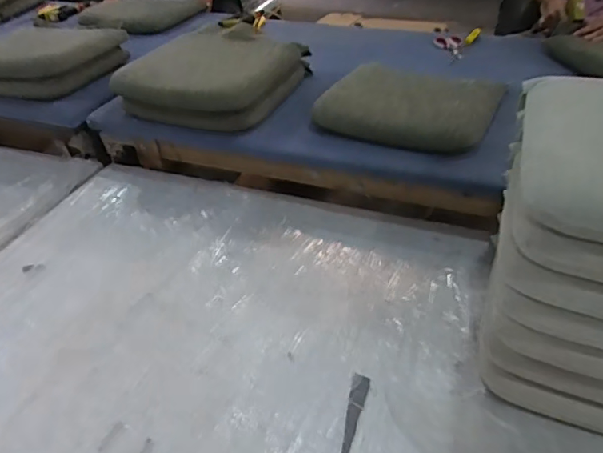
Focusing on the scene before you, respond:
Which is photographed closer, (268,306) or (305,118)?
(268,306)

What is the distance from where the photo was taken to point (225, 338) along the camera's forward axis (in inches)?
40.56

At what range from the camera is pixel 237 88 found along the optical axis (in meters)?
1.30

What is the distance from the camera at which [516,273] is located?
74.3 centimetres

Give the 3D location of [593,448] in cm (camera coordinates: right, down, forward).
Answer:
(46.2, 35.1, 81.6)

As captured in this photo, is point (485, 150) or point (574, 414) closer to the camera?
point (574, 414)

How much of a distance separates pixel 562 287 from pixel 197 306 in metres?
0.70

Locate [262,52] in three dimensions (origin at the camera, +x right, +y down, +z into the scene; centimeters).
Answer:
(-11.3, -50.5, 149.8)

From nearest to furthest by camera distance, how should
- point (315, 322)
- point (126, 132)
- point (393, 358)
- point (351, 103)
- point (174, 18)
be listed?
point (393, 358) < point (315, 322) < point (351, 103) < point (126, 132) < point (174, 18)

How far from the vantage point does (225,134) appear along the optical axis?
144.8 cm

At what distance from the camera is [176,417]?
2.938ft

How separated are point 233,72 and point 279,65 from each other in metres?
0.16

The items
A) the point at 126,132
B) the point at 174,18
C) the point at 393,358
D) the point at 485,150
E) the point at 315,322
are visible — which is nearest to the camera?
the point at 393,358

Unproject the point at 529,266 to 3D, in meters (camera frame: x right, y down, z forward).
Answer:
(0.316, 0.056, 0.715)

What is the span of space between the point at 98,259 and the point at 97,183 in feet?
1.18

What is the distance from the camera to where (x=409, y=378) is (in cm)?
95.9

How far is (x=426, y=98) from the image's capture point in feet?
4.43

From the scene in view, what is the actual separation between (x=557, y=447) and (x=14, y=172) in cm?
156.9

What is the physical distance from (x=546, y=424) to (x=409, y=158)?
27.56 inches

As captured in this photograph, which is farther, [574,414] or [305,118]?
[305,118]

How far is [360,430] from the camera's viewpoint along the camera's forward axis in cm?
86.4

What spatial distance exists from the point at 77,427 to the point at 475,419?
0.68 meters

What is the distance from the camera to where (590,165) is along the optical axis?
0.64 meters
